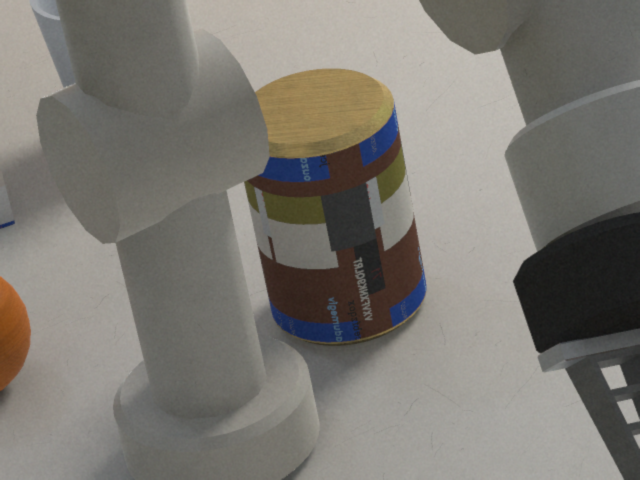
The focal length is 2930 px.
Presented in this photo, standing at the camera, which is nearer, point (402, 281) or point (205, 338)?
point (205, 338)

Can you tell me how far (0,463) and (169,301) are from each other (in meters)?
0.142

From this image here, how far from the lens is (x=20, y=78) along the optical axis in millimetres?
1625

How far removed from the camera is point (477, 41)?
972 mm

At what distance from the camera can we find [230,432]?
125.0 cm

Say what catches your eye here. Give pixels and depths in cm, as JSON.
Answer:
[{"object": "can", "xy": [335, 209], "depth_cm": 130.8}]

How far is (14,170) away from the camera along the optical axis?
1540mm

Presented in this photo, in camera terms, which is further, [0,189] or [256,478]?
[0,189]

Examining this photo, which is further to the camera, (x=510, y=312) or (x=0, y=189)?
(x=0, y=189)

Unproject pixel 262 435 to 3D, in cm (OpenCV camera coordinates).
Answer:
(-2.5, 8.4, 125.2)

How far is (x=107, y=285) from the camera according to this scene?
143.0cm

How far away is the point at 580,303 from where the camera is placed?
91.5 cm

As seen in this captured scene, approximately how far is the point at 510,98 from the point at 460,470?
0.314 metres

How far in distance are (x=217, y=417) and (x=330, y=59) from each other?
37.1 cm

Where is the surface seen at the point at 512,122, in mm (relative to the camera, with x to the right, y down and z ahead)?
(98, -60, 1497)

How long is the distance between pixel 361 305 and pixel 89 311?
5.95 inches

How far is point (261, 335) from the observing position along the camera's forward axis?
130.8cm

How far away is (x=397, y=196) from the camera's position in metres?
1.327
